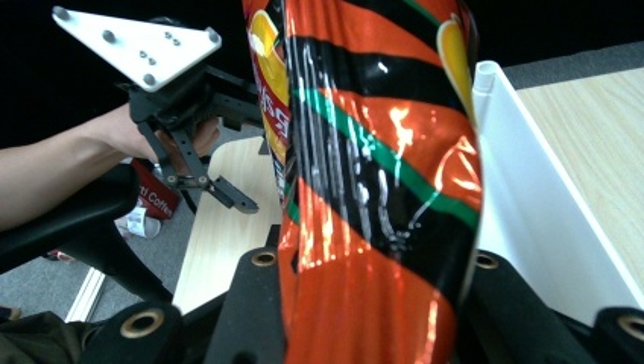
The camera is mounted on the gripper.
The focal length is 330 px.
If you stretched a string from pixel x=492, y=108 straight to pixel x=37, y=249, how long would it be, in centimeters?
52.3 centimeters

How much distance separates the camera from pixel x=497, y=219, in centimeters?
30.5 centimeters

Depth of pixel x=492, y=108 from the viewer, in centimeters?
32.9 centimeters

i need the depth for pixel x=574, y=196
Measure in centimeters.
21.9 centimeters

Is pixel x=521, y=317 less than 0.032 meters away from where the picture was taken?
no

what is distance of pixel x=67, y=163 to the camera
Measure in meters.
0.337 meters

